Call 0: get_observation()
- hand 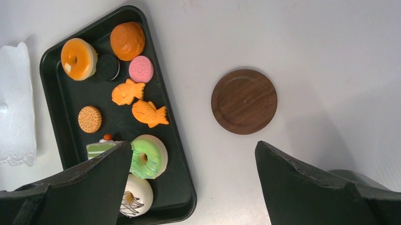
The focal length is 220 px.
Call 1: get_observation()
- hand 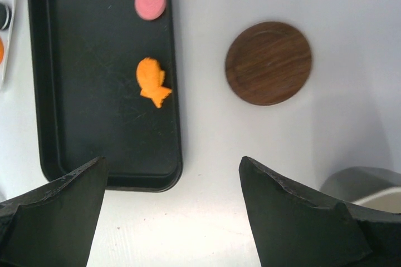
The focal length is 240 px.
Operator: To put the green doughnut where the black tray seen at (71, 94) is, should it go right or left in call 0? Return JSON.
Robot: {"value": "left"}
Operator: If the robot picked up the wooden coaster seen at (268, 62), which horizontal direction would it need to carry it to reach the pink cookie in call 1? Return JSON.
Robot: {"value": "left"}
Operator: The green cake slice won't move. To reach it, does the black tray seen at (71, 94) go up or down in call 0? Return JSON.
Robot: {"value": "down"}
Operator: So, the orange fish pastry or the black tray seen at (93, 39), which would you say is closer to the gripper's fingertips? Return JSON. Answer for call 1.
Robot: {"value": "orange fish pastry"}
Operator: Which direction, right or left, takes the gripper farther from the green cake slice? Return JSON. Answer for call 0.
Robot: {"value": "right"}
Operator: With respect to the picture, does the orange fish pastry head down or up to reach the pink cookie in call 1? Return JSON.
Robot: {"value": "up"}
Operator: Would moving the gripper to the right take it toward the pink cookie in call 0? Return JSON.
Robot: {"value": false}
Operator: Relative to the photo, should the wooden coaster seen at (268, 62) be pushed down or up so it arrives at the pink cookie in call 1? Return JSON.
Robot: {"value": "up"}
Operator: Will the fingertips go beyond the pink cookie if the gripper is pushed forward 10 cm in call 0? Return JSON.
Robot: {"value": false}
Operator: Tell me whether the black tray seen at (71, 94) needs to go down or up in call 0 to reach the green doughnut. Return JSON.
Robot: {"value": "down"}
